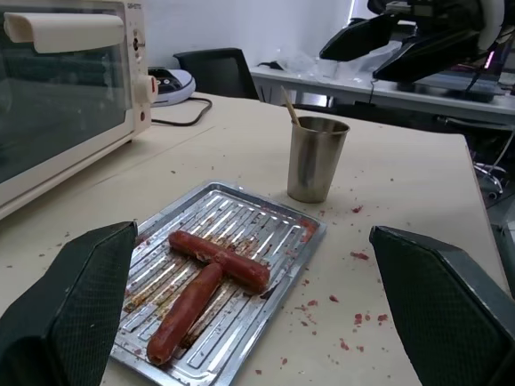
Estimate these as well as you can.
Query: Do you know how wide the cup located at (314, 159) is?
A: 2.0 inches
B: 3.1 inches
Result: A
Query: Checking: how far is the cup located at (314, 159) from my camera right now?
A: 14.6 inches
B: 26.0 inches
Result: A
Query: Please, the length of the cup located at (314, 159)?
A: 6.9 inches
B: 1.2 inches
C: 3.8 inches
D: 2.1 inches
Result: C
Query: The tray located at (221, 293) from the cup located at (314, 159), distance?
A: 15.8 inches
B: 7.4 inches
Result: B
